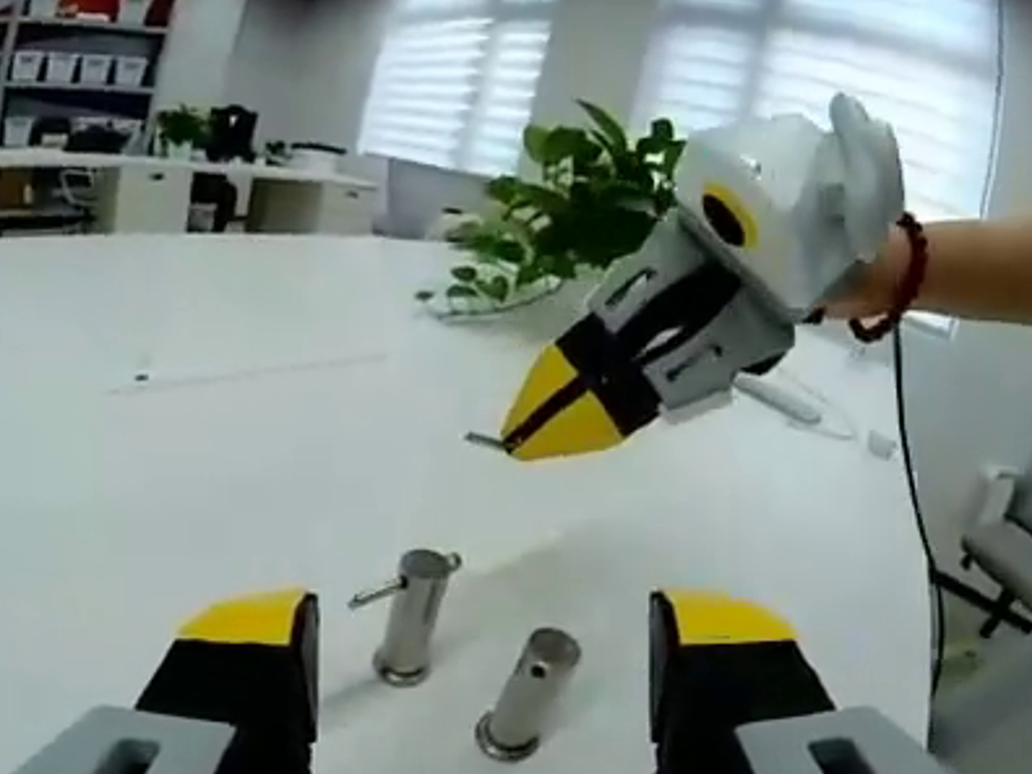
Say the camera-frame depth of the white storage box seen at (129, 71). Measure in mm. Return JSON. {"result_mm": 3940}
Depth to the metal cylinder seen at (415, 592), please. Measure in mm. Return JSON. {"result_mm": 192}
